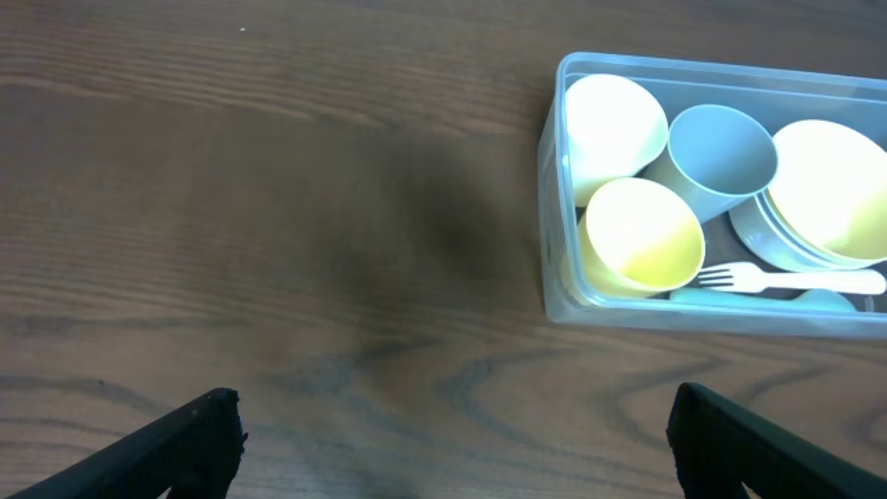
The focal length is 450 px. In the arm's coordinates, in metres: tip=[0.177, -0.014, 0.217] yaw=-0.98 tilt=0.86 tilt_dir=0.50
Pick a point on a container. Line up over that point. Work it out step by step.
Container: at (780, 96)
Going straight down, the gripper lands at: (408, 429)
Gap right in the image: about 0.271 m
Gap up in the image: about 0.235 m
Image right, in the arm's axes = (cos(yaw), sin(yaw)) = (cos(-0.98), sin(-0.98)) = (0.557, -0.830)
Image up, in the arm's axes = (-sin(yaw), cos(yaw)) = (0.830, 0.557)
Move = gap right * image right + gap up * image up = 0.271 * (0.557, -0.830) + 0.235 * (0.830, 0.557) = (0.346, -0.094) m
Target = tip + move = (0.177, -0.014) + (0.346, -0.094) = (0.523, -0.108) m
Distance to move = sqrt(0.346^2 + (-0.094)^2) = 0.359 m
Lined up to begin with (within 0.02 m)? 0.359 >= 0.02, so no
